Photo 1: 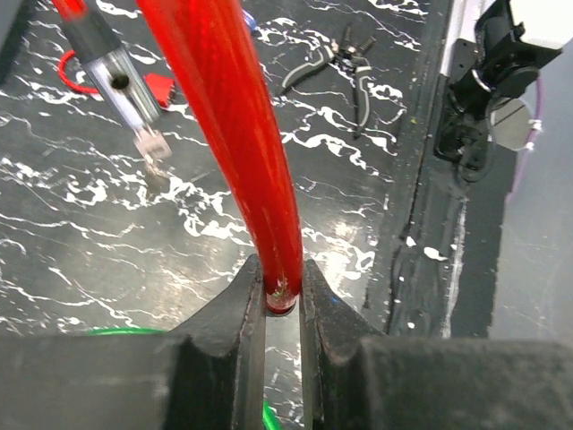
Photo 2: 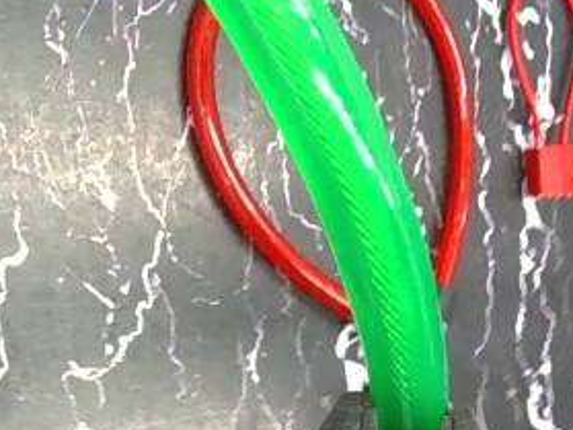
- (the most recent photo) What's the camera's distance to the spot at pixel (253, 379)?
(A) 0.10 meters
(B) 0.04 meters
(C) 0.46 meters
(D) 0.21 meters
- C
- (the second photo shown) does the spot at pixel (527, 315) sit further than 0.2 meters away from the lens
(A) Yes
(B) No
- A
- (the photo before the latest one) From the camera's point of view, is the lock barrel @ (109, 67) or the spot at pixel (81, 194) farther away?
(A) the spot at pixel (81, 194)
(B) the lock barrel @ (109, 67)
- A
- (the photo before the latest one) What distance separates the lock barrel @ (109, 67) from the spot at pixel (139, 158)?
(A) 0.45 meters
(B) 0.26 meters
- B
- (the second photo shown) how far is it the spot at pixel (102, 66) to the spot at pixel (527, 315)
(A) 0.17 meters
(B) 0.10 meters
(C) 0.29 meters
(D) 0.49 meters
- C
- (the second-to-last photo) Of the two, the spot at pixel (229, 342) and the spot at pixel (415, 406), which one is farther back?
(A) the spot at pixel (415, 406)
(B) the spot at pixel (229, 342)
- B
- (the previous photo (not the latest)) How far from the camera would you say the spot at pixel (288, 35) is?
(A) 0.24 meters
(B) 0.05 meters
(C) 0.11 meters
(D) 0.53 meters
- D
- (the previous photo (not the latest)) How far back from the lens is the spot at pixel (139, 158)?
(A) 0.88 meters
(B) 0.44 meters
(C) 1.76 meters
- B
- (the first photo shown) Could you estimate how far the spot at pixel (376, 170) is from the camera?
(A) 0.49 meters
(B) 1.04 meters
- A
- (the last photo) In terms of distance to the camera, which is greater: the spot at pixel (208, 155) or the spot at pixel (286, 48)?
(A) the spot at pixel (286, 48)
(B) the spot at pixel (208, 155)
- B
